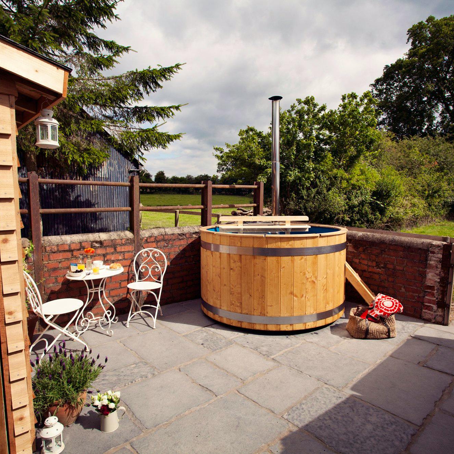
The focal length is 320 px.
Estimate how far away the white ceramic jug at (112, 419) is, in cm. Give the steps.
Endpoints: (100, 421), (125, 410)
True size ≈ 19.8 cm
Size in pixels = sqrt((125 - 100)^2 + (421 - 410)^2) = 27 px
Depth = focal length * true size / size in pixels = 320 * 19.8 / 27 = 234.7 cm
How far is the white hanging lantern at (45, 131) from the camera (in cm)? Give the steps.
Endpoints: (46, 108), (47, 148)
True size ≈ 38.8 cm
Size in pixels = sqrt((47 - 46)^2 + (148 - 108)^2) = 40 px
Depth = focal length * true size / size in pixels = 320 * 38.8 / 40 = 310.4 cm
